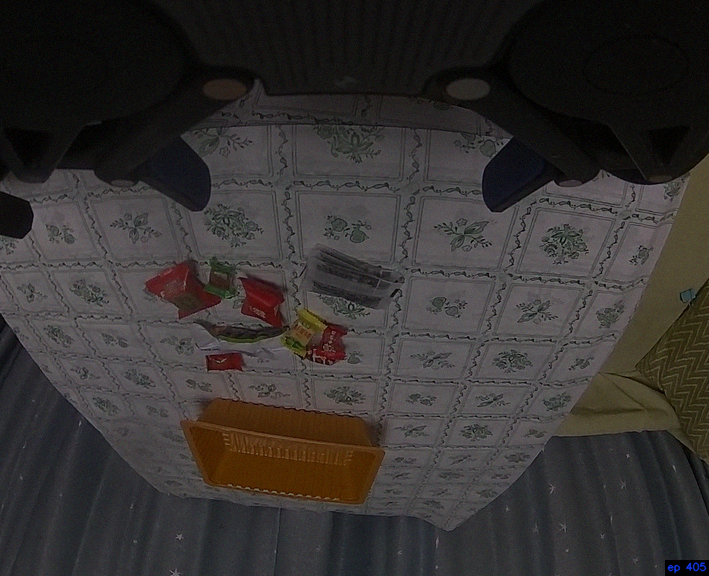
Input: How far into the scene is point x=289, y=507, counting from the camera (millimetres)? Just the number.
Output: 890
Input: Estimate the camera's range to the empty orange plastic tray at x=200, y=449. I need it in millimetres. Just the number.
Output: 554
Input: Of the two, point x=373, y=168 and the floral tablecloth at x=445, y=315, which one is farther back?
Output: floral tablecloth at x=445, y=315
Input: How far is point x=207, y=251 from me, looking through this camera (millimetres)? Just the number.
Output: 378
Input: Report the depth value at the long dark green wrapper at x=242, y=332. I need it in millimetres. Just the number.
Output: 455
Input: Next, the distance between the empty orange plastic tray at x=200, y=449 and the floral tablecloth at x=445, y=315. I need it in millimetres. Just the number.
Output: 407
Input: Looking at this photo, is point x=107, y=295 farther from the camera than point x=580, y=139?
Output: Yes
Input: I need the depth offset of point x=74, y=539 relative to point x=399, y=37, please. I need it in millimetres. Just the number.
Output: 752
